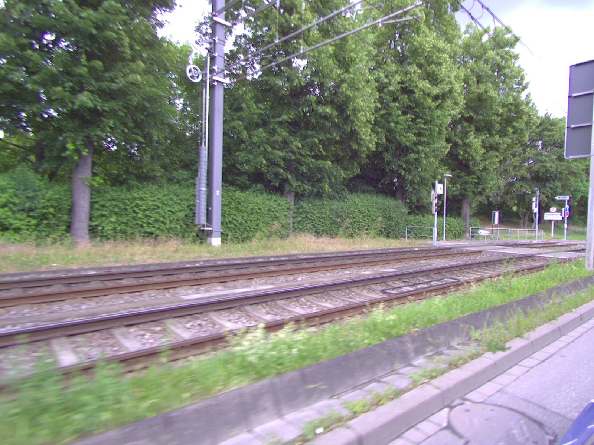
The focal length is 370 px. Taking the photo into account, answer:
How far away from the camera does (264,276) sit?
28.7 ft

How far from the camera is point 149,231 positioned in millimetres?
12689

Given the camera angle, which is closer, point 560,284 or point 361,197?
point 560,284

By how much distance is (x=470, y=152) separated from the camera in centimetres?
2410

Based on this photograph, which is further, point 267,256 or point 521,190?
point 521,190

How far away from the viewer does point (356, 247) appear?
15.3 metres

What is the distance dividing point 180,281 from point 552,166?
46447mm

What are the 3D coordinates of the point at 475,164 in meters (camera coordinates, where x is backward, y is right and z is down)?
(-25.12, 12.35, -3.89)

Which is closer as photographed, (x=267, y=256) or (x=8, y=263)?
(x=8, y=263)

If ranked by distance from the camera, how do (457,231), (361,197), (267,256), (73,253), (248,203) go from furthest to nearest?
1. (457,231)
2. (361,197)
3. (248,203)
4. (267,256)
5. (73,253)

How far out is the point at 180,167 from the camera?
50.1 ft

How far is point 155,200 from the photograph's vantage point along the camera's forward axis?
12584mm

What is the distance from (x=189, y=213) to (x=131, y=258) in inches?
151

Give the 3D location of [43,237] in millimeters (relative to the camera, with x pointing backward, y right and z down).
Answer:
(-10892, -7338, 410)

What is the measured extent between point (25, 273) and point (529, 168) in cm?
4815

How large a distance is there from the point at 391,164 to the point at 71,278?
1572 cm

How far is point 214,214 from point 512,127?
74.3 ft

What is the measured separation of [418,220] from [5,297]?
20.4m

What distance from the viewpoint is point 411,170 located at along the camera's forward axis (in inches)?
791

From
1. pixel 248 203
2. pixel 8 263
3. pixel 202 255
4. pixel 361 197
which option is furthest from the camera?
pixel 361 197

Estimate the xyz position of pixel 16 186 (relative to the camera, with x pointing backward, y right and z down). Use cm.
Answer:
(-1046, -780, -96)

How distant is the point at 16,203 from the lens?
10368mm

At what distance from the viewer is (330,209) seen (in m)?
17.5
